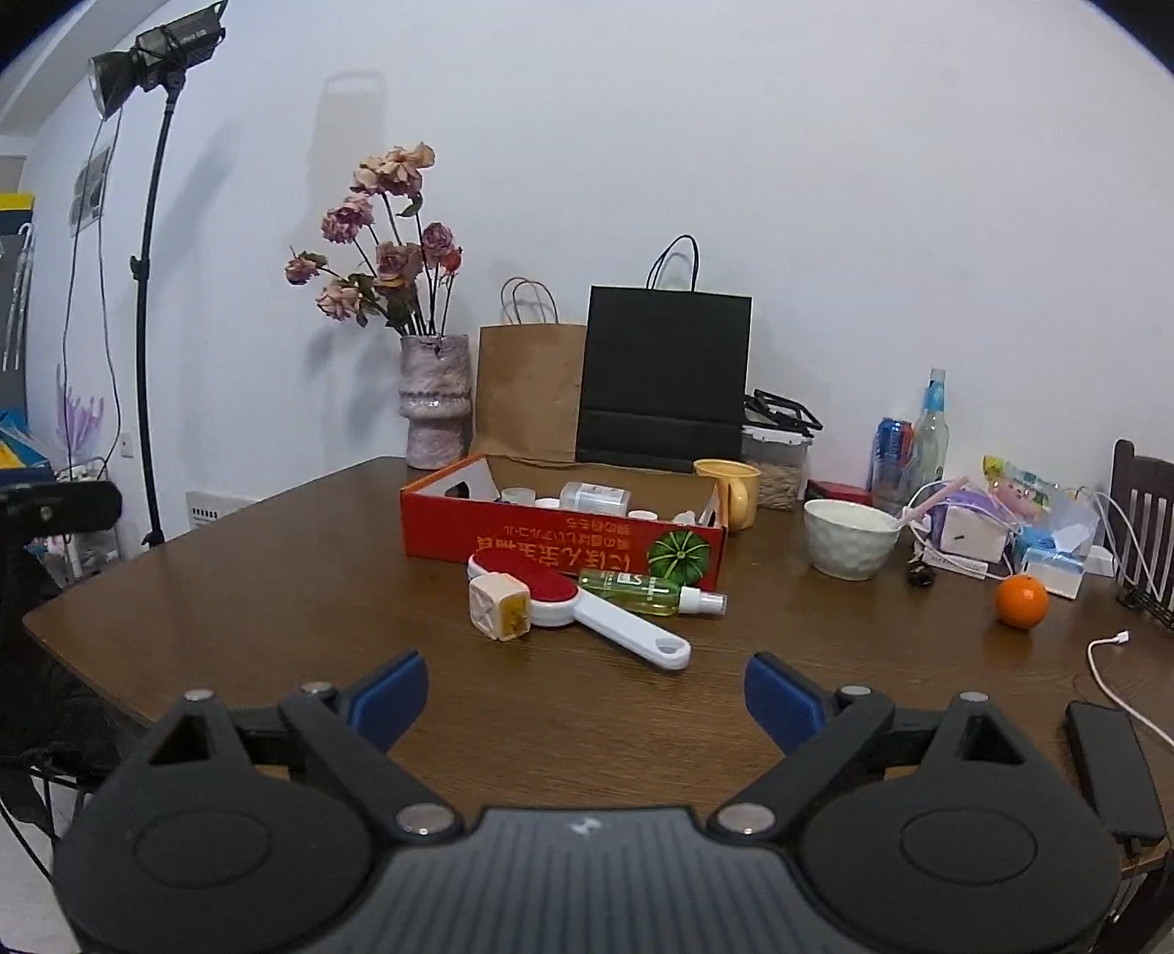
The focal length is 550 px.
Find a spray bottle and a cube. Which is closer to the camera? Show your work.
Spray bottle: at (650, 594), depth ~ 46.3 cm
Cube: at (501, 606), depth ~ 41.0 cm
Comparison: 41.0 < 46.3
Closer to the camera: cube
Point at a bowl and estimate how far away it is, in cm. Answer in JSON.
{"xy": [852, 536], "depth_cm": 53.9}
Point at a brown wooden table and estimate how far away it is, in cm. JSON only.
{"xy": [294, 588], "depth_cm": 47.8}
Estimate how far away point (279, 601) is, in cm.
44.9
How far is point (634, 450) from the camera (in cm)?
85.5
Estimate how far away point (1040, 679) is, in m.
0.360
